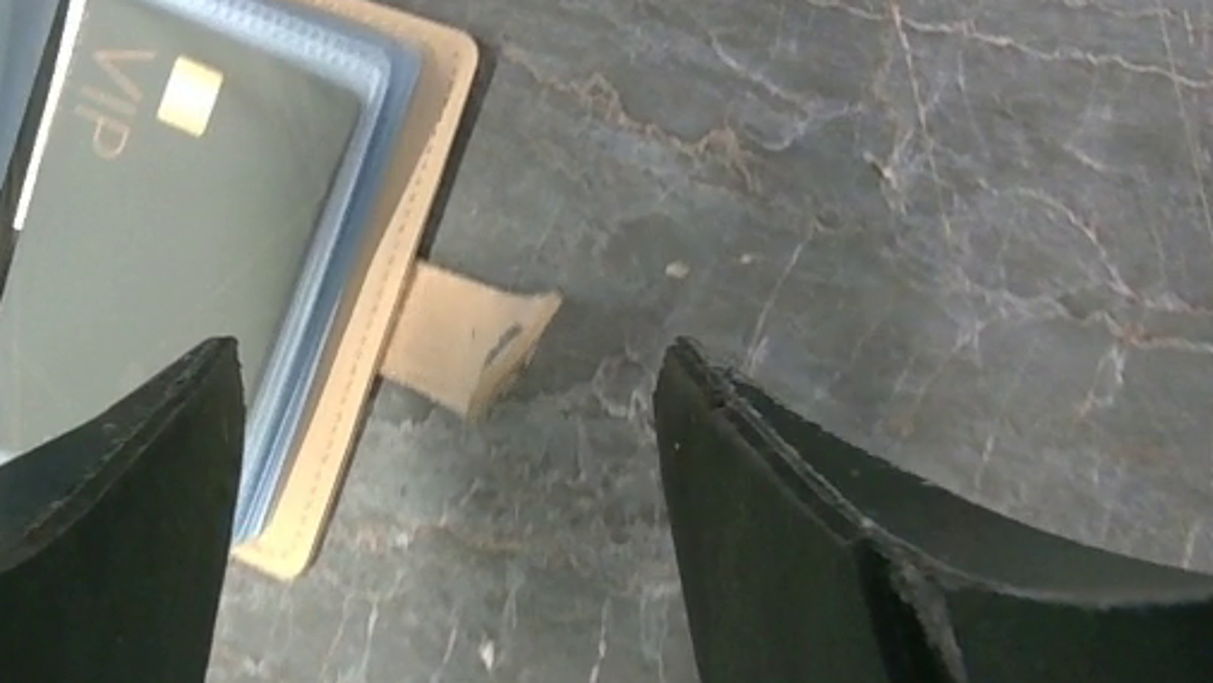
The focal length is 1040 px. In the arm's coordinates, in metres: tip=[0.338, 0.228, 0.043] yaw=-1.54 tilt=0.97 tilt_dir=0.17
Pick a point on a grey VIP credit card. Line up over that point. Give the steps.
Grey VIP credit card: at (171, 178)
Spot straight below the gripper: (492, 347)
Error right in the image ≈ -0.054 m
Error up in the image ≈ 0.030 m
Image right, in the arm's axes = (cos(yaw), sin(yaw)) = (cos(-1.54), sin(-1.54)) = (0.031, -1.000)
Image up, in the arm's axes = (-sin(yaw), cos(yaw)) = (1.000, 0.031)
Move = error right × image right + error up × image up = -0.054 × (0.031, -1.000) + 0.030 × (1.000, 0.031) = (0.028, 0.055) m
Target = tip + move = (0.338, 0.228) + (0.028, 0.055) = (0.366, 0.283) m
Length of the move = √(0.028² + 0.055²) = 0.062 m
Already lined up (within 0.02 m)? 0.062 ≥ 0.02, so no
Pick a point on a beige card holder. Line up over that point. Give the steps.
Beige card holder: at (439, 334)
Spot straight below the gripper: (492, 347)
Error right in the image ≈ -0.009 m
Error up in the image ≈ 0.002 m
Image right, in the arm's axes = (cos(yaw), sin(yaw)) = (cos(-1.54), sin(-1.54)) = (0.031, -1.000)
Image up, in the arm's axes = (-sin(yaw), cos(yaw)) = (1.000, 0.031)
Move = error right × image right + error up × image up = -0.009 × (0.031, -1.000) + 0.002 × (1.000, 0.031) = (0.002, 0.009) m
Target = tip + move = (0.338, 0.228) + (0.002, 0.009) = (0.340, 0.237) m
Length of the move = √(0.002² + 0.009²) = 0.009 m
Already lined up (within 0.02 m)? 0.009 < 0.02, so yes
